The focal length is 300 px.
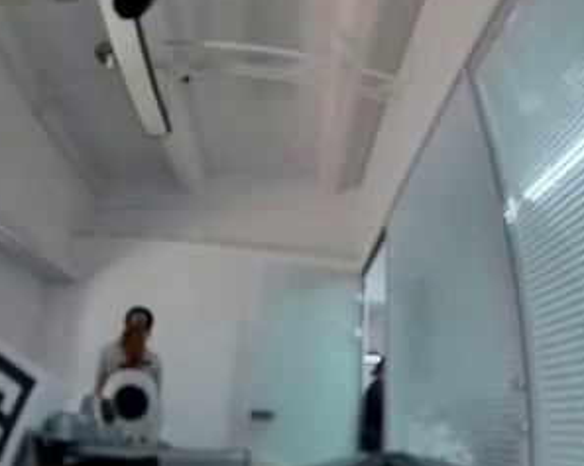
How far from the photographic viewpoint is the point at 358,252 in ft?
9.183

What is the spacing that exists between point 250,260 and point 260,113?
4.355 ft

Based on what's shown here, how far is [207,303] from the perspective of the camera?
2.657 meters

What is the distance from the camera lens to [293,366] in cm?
227.7

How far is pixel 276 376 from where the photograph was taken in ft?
7.383

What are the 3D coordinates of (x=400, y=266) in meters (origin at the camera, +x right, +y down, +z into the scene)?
(0.553, 0.160, 1.466)

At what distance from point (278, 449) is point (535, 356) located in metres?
2.179

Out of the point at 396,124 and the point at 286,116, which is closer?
the point at 396,124

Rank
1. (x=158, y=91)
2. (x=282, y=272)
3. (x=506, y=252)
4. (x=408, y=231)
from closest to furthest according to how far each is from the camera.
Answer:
(x=506, y=252) < (x=408, y=231) < (x=158, y=91) < (x=282, y=272)

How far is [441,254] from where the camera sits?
3.243 feet

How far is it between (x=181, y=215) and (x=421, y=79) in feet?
8.380

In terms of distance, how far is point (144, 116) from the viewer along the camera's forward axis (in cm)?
204.1

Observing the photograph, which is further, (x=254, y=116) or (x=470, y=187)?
(x=254, y=116)

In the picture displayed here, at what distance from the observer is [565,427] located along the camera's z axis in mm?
294

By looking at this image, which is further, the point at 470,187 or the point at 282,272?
the point at 282,272

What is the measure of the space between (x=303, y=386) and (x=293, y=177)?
86.59 inches

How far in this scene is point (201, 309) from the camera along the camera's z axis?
8.636 feet

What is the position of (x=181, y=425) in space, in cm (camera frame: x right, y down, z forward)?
(-98.5, 147.4, 212.1)

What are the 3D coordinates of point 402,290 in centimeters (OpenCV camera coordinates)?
(53.8, 27.1, 138.0)

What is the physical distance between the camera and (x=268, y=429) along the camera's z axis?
6.676 ft

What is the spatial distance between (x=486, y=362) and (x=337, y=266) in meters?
2.223

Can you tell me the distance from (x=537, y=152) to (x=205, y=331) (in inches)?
101.94

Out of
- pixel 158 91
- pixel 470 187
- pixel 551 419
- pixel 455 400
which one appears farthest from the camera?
pixel 158 91
